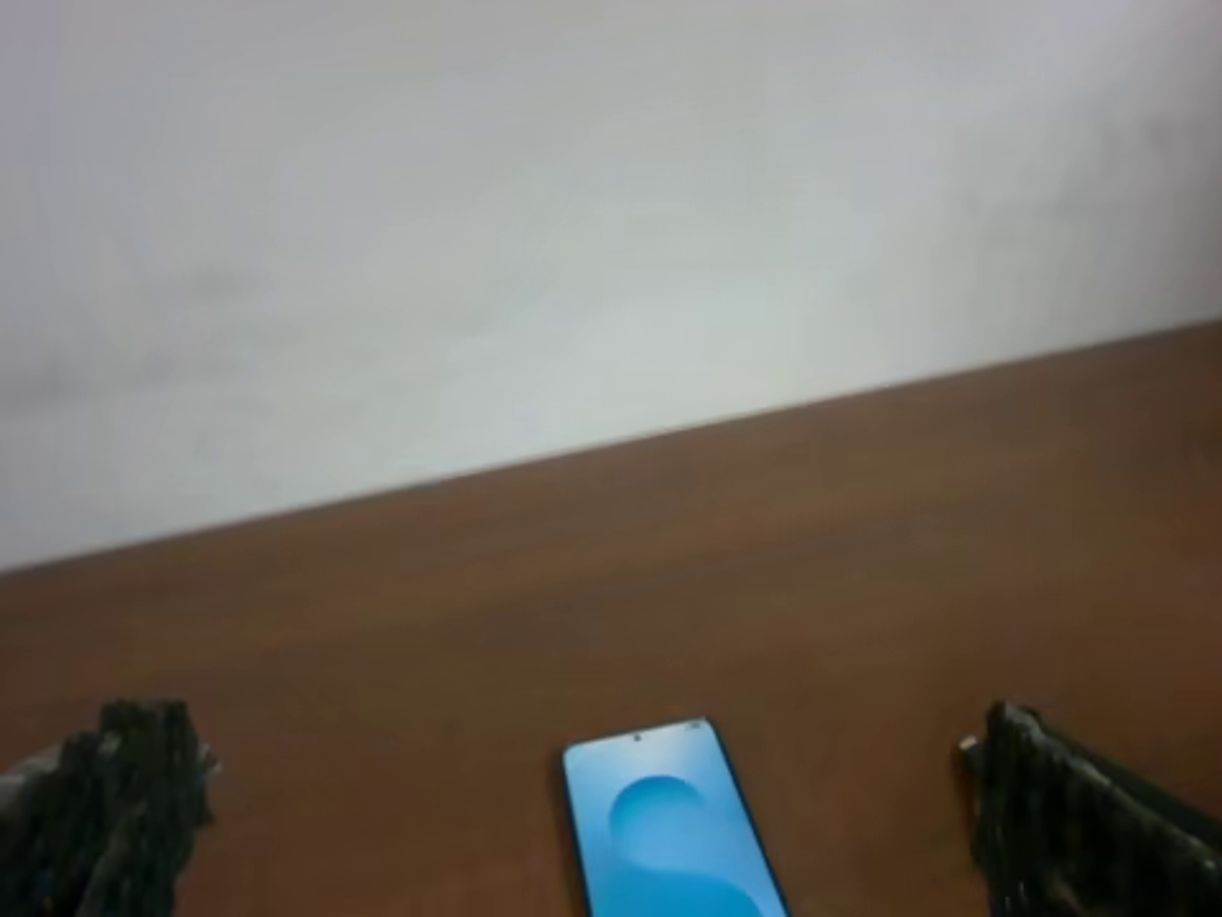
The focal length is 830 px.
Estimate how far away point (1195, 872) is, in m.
0.063
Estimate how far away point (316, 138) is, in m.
0.489
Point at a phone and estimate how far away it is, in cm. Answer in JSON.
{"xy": [673, 862], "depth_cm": 33.7}
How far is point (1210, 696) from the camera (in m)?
0.398
